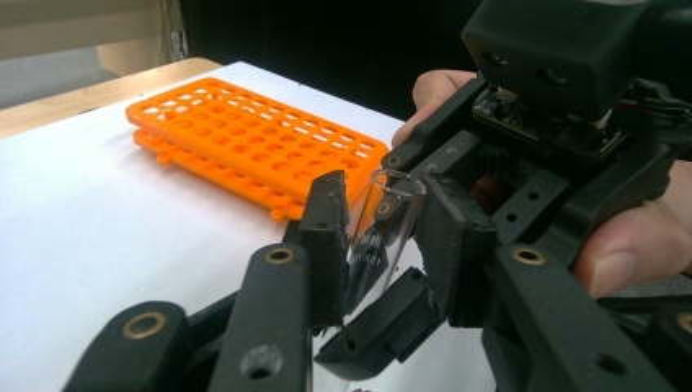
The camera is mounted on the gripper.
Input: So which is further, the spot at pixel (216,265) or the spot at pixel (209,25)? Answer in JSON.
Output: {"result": "spot at pixel (209,25)"}
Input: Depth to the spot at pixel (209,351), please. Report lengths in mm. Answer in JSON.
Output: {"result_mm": 64}
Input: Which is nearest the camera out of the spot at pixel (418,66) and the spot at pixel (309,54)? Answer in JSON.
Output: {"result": "spot at pixel (418,66)"}
